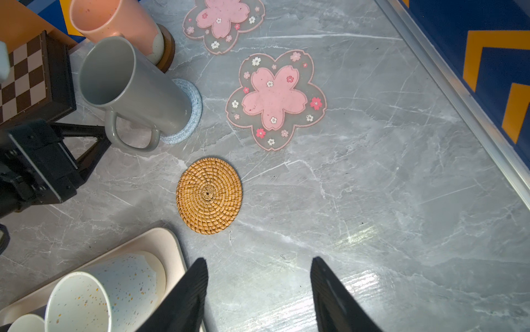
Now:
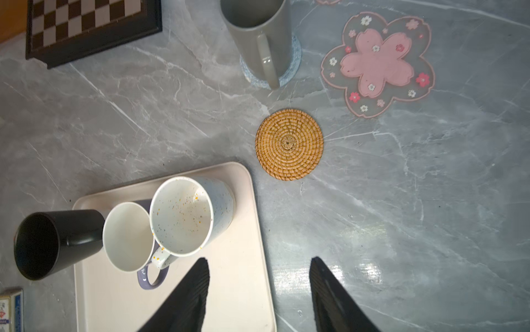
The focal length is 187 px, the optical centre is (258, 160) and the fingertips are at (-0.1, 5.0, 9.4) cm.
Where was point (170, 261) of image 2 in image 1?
out of view
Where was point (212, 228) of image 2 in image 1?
[111, 326]
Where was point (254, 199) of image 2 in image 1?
[184, 263]
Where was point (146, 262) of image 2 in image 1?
out of view
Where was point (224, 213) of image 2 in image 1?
[137, 297]
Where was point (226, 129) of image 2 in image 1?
[148, 193]
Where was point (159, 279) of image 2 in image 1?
out of view
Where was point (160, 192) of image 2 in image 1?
[56, 296]
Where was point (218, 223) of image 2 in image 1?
[124, 314]
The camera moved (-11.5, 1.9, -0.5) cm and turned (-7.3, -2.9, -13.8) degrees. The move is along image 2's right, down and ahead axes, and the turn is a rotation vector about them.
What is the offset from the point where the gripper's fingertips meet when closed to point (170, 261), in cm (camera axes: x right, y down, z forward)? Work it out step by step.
Same point in image 1: out of view, so can't triangulate
Depth ≈ 25.4 cm
Right of the camera ≈ -12.0 cm
Down from the camera ≈ 12.9 cm
From the fingertips = (right, down, depth) - fingertips = (-12.0, 12.9, 25.4) - (-0.1, 5.0, 9.4) = (-11.9, 7.9, 16.0) cm
Between the fingers? no
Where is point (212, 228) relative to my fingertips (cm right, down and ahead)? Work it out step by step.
Same point in image 1: (111, 326)
Lens distortion: small
Corrected for the turn = (111, 326) rotated by (7.3, 2.9, 13.8) degrees = (109, 250)
Shift in x = 109 - 212 = -103 px
Pixels from centre = 109 - 258 = -149 px
Depth = (focal length · move right - pixels from centre · move ahead) / shift = (187 · (-11.5) - (-149) · (-0.5)) / (-103) = (-2150.5 - 74.5) / (-103) = -2225 / (-103) = 21.6 cm
Right of the camera ≈ -5.4 cm
Down from the camera ≈ 7.4 cm
From the fingertips = (right, down, depth) - fingertips = (-5.4, 7.4, 21.6) - (-0.1, 5.0, 9.4) = (-5.3, 2.4, 12.2) cm
Between the fingers? no
